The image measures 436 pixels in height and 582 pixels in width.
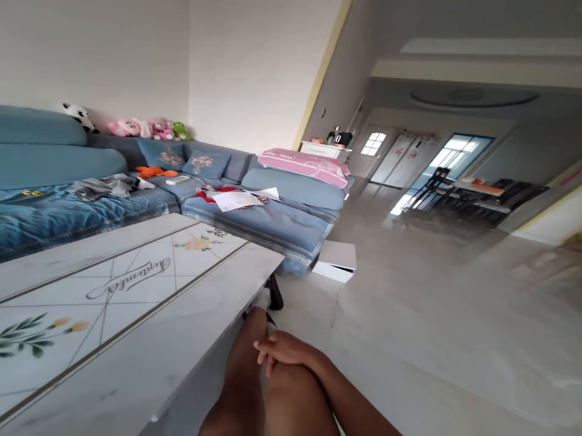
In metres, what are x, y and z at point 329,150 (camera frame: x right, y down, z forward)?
(0.324, -0.767, 1.681)

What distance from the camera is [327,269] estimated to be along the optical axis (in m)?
1.236

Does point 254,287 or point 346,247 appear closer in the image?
point 254,287

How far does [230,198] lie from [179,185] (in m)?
0.517

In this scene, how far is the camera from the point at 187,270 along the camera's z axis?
546mm

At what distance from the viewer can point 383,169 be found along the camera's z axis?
19.939 feet

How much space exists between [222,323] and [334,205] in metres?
1.248

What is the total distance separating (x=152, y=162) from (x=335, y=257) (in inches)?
66.88

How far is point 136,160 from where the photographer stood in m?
1.383

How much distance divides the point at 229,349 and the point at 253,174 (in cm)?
145.8

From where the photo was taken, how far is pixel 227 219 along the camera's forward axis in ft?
3.692

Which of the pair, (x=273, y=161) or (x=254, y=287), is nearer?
(x=254, y=287)

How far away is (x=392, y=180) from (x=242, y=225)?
6.221 m

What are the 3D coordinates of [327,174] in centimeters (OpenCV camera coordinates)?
(26.6, -42.7, 145.5)

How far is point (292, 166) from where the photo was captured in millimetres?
1486

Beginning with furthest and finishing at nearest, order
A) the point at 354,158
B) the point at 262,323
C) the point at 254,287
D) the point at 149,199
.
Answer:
the point at 354,158 → the point at 149,199 → the point at 262,323 → the point at 254,287

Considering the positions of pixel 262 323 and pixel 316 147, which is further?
pixel 316 147

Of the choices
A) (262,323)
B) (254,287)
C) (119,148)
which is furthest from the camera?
(119,148)

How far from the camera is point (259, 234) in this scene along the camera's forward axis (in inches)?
42.76

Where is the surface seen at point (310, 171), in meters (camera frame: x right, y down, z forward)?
(0.141, -0.470, 1.467)

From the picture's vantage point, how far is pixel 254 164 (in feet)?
5.344

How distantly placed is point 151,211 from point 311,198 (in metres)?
1.097

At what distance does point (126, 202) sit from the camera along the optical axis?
0.957 meters
